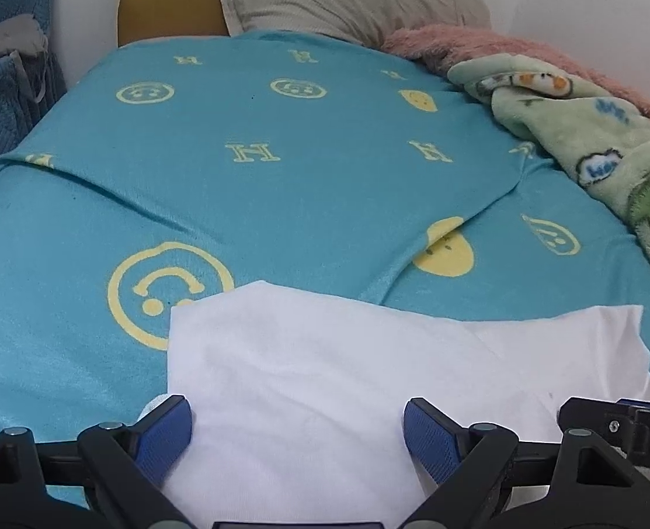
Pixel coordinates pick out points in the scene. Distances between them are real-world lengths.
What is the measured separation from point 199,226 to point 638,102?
0.72 meters

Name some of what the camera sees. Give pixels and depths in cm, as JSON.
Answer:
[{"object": "white shirt", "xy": [325, 361], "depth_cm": 16.5}]

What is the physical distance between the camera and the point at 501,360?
190 mm

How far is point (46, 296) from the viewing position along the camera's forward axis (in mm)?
216

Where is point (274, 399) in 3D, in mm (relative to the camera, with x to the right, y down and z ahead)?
(-18, 47, 147)

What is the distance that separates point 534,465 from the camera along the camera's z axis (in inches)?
3.45

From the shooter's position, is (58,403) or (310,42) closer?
(58,403)

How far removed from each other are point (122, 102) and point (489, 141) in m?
0.49

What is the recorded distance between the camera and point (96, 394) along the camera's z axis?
174mm

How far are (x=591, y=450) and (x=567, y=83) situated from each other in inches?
27.83

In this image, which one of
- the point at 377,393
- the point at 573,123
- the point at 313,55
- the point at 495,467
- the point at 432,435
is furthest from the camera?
the point at 313,55

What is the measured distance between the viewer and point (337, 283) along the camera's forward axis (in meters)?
0.26

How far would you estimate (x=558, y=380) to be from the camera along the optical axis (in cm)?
19.5

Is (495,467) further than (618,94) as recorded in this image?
No

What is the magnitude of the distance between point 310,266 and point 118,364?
0.13m

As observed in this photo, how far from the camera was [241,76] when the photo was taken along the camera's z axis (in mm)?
582

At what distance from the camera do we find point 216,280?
0.24 m

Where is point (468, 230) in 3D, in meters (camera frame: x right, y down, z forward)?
(0.120, -0.030, 0.350)
